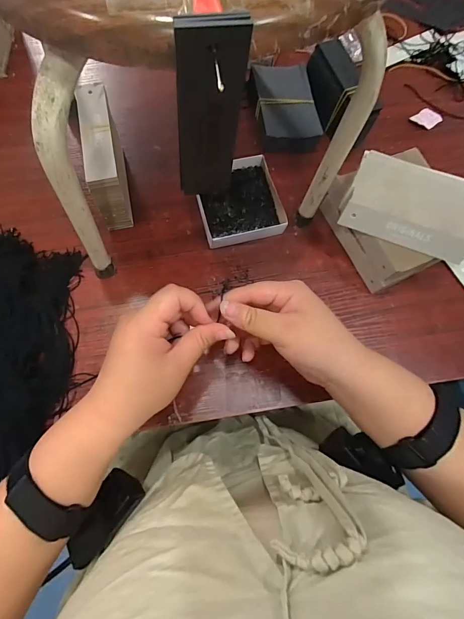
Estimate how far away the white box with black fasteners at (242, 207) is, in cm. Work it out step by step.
Opposite edges: (234, 159), (255, 240)
Real span ~ 10.8 cm
Span in the image = sqrt((255 - 234)**2 + (240 - 159)**2) = 84 px
Focal length ~ 360 px
Depth = focal length * real span / span in the image = 360 * 10.8 / 84 = 46.3 cm
